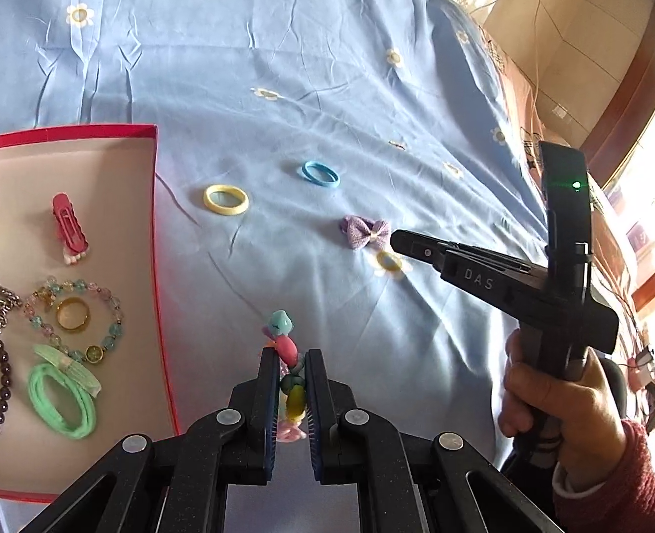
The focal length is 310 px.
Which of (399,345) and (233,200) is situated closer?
(399,345)

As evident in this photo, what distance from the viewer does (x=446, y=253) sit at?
16.1 cm

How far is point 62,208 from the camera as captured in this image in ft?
0.51

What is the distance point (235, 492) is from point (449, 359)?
17.4 centimetres

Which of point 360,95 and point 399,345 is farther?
point 360,95

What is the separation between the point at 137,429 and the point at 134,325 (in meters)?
0.06

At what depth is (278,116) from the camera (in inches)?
14.26

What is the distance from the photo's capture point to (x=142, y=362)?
0.14 meters

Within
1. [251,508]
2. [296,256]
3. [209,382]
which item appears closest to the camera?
[251,508]

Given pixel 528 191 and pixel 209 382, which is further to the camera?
pixel 528 191

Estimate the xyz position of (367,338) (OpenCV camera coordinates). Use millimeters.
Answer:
(28, 49, 208)

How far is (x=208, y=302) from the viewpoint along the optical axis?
183 millimetres

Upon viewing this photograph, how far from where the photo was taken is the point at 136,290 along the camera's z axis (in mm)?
164

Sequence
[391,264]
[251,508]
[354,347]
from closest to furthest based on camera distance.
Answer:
1. [251,508]
2. [354,347]
3. [391,264]

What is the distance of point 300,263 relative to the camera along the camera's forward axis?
233 millimetres

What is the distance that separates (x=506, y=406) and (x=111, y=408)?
23.2cm

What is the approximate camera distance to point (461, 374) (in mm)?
209

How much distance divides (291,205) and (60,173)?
218 millimetres

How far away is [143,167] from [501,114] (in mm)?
810

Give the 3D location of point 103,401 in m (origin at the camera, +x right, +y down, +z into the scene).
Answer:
(-0.116, 0.071, 0.118)

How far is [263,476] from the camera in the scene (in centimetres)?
6.2

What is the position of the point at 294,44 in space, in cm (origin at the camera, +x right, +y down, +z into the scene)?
(-4.4, -39.2, 43.8)

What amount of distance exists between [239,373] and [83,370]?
0.09 meters
